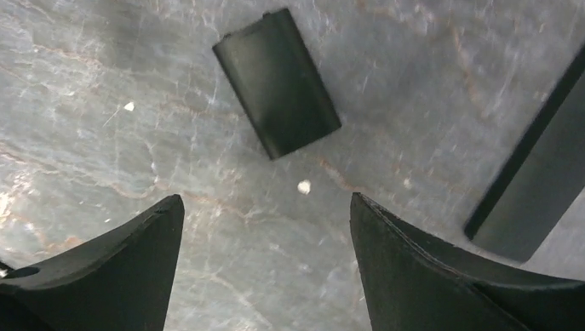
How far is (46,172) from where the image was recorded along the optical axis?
0.185 meters

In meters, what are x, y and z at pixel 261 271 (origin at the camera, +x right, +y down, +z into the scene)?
(-0.018, 0.062, 0.215)

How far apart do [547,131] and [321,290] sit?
146mm

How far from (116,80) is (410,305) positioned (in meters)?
0.158

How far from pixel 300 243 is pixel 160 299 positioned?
0.105 m

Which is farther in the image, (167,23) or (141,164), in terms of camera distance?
(141,164)

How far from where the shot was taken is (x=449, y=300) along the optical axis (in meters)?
0.070

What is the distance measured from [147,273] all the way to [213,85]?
3.97 inches

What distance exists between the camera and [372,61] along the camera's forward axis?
178 mm

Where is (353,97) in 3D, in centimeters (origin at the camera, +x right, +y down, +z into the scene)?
(3.0, -3.4, 18.3)

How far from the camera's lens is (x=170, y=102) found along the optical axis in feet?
0.580

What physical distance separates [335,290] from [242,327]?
62 mm

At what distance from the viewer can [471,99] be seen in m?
0.188

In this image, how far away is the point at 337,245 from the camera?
0.696ft

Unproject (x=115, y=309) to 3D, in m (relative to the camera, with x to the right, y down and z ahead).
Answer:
(-0.041, 0.033, 0.082)

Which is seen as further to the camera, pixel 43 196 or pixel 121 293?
pixel 43 196

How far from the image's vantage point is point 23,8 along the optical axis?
0.157 m

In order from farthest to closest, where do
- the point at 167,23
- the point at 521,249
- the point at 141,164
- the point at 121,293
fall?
the point at 521,249
the point at 141,164
the point at 167,23
the point at 121,293

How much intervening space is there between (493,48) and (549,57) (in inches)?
1.13

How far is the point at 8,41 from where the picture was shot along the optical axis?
6.34 inches

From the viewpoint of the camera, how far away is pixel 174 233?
13.3cm

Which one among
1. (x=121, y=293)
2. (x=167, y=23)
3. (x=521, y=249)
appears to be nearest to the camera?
(x=121, y=293)

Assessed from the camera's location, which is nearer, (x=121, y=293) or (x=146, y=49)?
(x=121, y=293)
